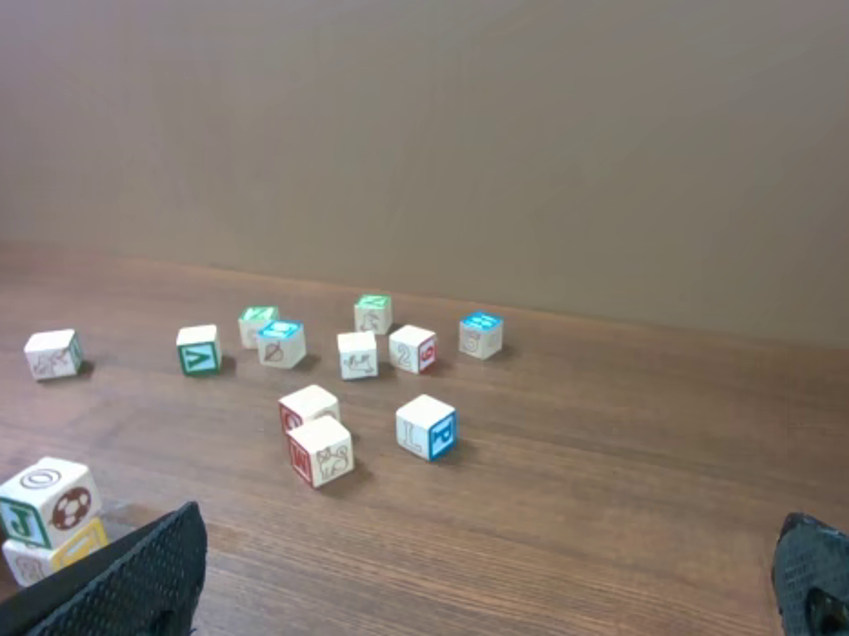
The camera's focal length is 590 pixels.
Q: Would a block dropped immediately to the image-left of the pale cube located at (46,500) crowd the space between the pale cube located at (46,500) and the blue-faced cube located at (426,417)?
A: no
Q: If the blue-faced cube located at (426,417) is tapped gently on its right side as the camera sees it, so it shifts a bit, are the pale cube located at (46,500) and the blue-faced cube located at (426,417) further apart or closer together afterwards?
A: closer together
